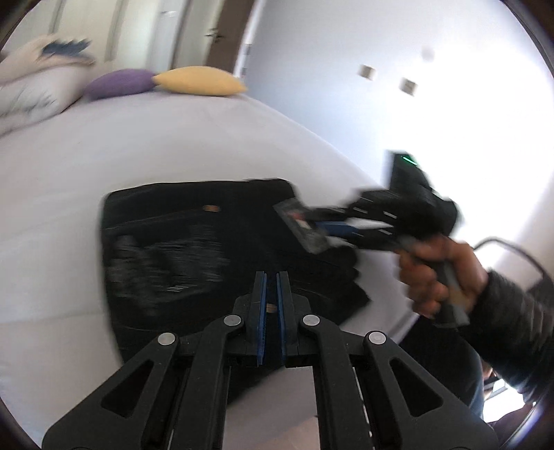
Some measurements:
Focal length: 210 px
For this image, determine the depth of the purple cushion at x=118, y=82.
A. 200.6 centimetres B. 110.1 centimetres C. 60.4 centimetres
C
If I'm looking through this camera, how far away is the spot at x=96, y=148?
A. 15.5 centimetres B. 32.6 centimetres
B
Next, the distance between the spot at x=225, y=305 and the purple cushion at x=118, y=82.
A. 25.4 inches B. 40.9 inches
B
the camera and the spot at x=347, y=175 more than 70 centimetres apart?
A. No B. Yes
A
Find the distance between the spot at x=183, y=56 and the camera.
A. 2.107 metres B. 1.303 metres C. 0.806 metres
A
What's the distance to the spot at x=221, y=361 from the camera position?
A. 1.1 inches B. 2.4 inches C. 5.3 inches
B
